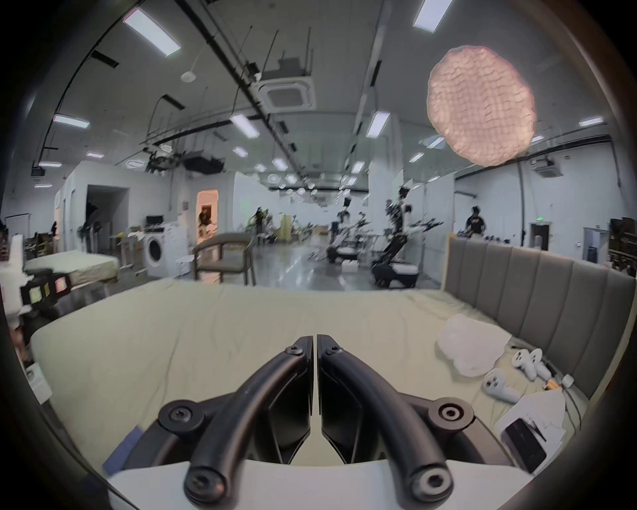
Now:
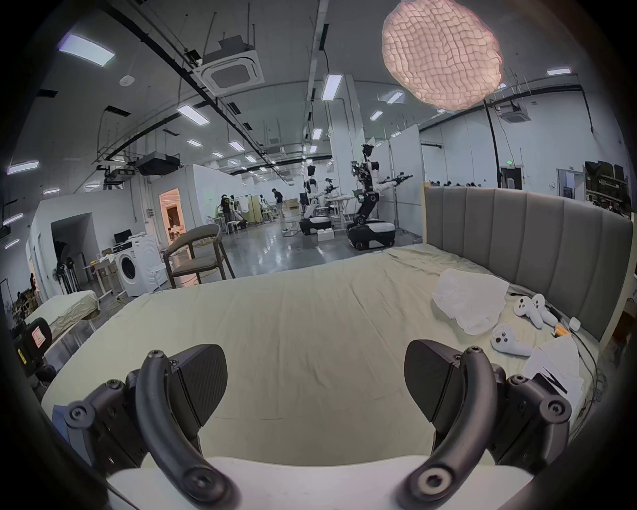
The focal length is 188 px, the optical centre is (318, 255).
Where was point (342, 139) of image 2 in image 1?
[380, 177]
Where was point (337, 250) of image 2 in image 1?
[358, 283]
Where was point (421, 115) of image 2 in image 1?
[458, 163]
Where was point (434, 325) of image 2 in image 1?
[433, 362]
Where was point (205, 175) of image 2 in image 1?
[245, 185]
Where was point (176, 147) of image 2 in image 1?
[223, 152]
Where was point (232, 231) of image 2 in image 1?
[260, 243]
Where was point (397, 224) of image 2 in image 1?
[421, 268]
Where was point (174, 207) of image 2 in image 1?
[209, 207]
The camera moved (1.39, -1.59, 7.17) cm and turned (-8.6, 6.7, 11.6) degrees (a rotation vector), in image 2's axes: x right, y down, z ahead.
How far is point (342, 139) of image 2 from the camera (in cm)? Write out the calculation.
Match in image 1: (380, 177)
Lens distortion: too large to triangulate
Depth by eye ≈ 536.7 cm
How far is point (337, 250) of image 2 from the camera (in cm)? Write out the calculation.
Match in image 1: (358, 283)
Lens distortion: small
Without the rotation = (358, 283) rotated by (8.6, -6.7, -11.6) degrees = (337, 248)
Disparity in y = 248 − 250 = -2 px, too small to triangulate
Depth by eye ≈ 288.4 cm
